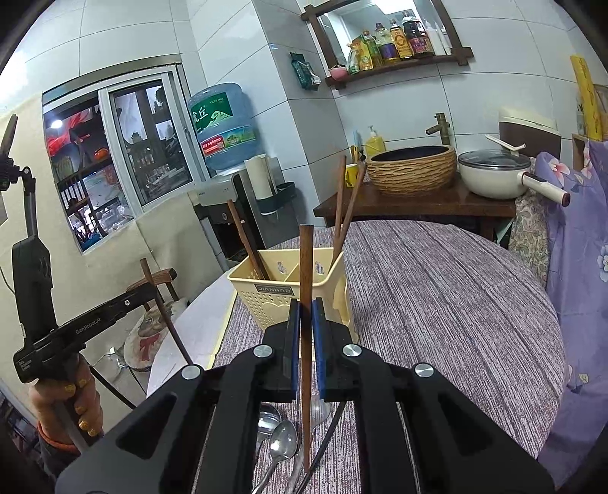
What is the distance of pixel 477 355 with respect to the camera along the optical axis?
8.65 inches

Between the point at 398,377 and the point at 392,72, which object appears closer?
the point at 398,377

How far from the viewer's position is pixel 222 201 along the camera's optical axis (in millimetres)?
926

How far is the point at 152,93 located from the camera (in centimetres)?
83.4

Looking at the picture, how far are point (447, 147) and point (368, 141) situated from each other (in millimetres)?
414

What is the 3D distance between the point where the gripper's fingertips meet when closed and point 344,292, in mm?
156

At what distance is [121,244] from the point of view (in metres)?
0.775

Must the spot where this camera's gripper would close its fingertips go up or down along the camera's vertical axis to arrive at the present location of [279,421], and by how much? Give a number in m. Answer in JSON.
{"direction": "down", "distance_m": 0.174}

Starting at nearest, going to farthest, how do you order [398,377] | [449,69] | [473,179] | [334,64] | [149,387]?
[398,377], [149,387], [473,179], [449,69], [334,64]

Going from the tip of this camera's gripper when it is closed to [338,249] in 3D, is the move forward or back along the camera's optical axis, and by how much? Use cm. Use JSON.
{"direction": "forward", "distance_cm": 13.1}

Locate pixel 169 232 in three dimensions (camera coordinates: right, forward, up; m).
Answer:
(-0.626, 0.957, 0.060)

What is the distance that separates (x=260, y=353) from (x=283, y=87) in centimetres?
100.1

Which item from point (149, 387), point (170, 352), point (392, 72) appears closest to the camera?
point (149, 387)

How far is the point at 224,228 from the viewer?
108.0 centimetres

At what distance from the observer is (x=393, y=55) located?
72.1 centimetres

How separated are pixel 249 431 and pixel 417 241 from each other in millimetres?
547

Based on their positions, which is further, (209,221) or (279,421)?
(209,221)

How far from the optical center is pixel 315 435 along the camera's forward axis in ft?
0.675

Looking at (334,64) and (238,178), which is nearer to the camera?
(238,178)

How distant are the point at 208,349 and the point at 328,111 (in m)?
1.133

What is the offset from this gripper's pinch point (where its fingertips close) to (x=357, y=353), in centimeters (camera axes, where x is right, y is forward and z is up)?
(1.7, -5.7, 0.0)

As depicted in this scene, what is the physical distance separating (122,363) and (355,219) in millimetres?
1167

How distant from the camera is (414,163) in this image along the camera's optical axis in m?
0.668

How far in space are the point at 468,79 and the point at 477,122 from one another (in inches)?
8.16

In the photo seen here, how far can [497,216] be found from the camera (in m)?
0.540

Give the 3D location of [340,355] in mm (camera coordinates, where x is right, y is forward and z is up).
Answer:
(12, 73, -38)

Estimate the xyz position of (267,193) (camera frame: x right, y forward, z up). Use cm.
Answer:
(-14.4, 88.1, 20.2)
